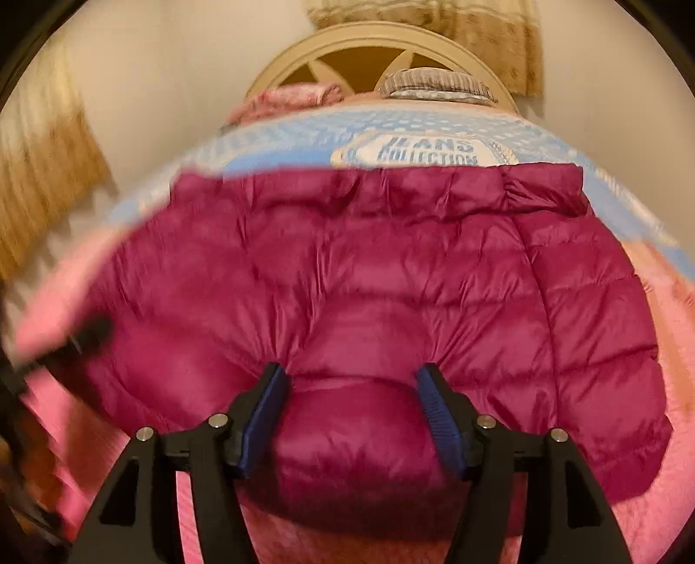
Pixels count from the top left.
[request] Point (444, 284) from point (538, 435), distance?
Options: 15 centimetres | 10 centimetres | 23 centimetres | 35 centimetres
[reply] 10 centimetres
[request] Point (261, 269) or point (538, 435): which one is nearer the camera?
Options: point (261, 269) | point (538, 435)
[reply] point (538, 435)
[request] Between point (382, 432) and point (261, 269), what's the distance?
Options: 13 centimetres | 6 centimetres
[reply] 13 centimetres
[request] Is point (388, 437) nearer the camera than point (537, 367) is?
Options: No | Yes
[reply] Yes
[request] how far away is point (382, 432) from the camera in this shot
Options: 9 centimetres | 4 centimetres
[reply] 9 centimetres
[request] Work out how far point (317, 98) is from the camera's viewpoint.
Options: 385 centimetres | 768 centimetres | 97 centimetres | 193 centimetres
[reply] 97 centimetres
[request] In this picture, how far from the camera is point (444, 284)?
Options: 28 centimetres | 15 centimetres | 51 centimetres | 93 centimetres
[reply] 15 centimetres
